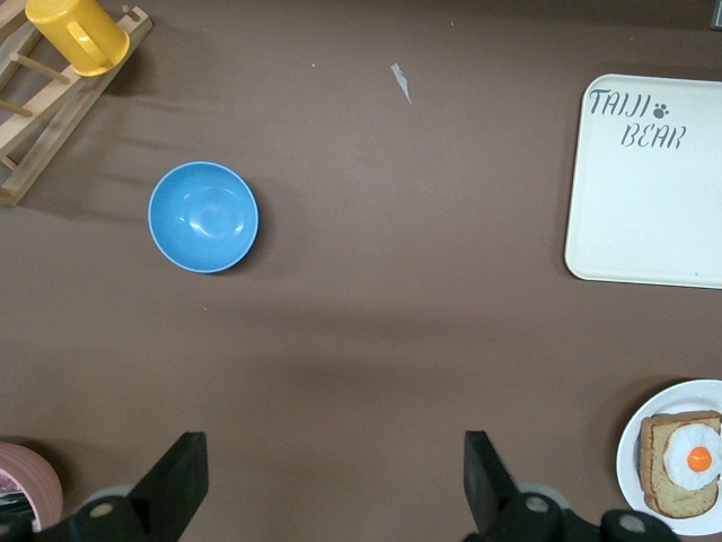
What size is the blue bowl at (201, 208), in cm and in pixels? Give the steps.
Actual size ≈ 13.5 cm
Edges: (203, 162), (203, 272)
Size in the image = 272 - 162 = 110 px
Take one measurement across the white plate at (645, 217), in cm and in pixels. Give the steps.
Actual size ≈ 26.3 cm
Edges: (642, 283), (656, 78)
Size in the image = √((656 - 642)² + (283 - 78)²) = 205 px
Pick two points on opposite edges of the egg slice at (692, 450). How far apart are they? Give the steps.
Actual size ≈ 9.0 cm
Edges: (692, 424), (692, 490)
Size in the image = 490 - 424 = 66 px
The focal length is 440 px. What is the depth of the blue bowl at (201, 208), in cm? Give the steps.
Distance from the camera = focal length × actual size / size in the image = 440 × 13.5 / 110 = 54.0 cm
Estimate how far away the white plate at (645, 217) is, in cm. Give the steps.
Distance from the camera = focal length × actual size / size in the image = 440 × 26.3 / 205 = 56.4 cm
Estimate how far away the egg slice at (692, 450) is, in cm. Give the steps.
Distance from the camera = focal length × actual size / size in the image = 440 × 9.0 / 66 = 60.0 cm
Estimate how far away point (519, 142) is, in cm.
56.8
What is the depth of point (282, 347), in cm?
60.0
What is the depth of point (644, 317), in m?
0.592
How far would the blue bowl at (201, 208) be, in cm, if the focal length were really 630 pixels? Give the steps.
Distance from the camera = focal length × actual size / size in the image = 630 × 13.5 / 110 = 77.3 cm
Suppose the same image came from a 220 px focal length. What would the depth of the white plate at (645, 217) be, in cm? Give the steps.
Distance from the camera = focal length × actual size / size in the image = 220 × 26.3 / 205 = 28.2 cm
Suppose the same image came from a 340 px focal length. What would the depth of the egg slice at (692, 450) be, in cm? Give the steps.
Distance from the camera = focal length × actual size / size in the image = 340 × 9.0 / 66 = 46.4 cm
